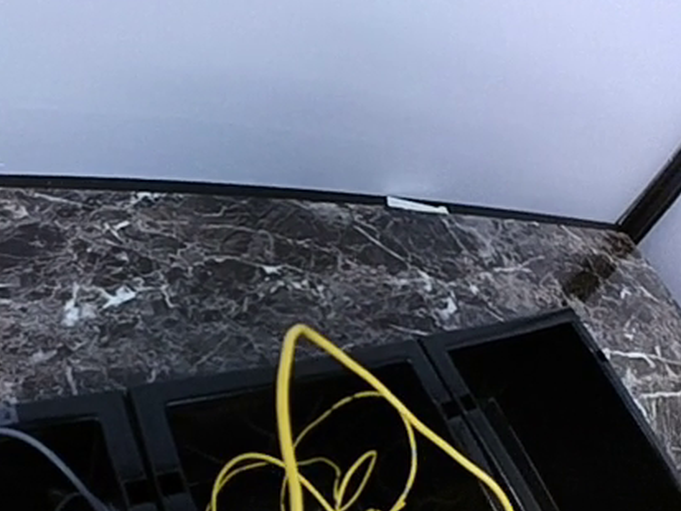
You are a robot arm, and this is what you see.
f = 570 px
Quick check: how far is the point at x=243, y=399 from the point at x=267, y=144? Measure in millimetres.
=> 256mm.
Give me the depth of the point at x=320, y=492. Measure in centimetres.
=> 23.1cm.
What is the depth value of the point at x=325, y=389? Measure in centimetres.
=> 20.4cm.
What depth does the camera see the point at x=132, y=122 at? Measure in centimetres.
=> 34.5cm.
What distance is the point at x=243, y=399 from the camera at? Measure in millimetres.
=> 182mm.
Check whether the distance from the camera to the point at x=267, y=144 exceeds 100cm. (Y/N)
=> N.
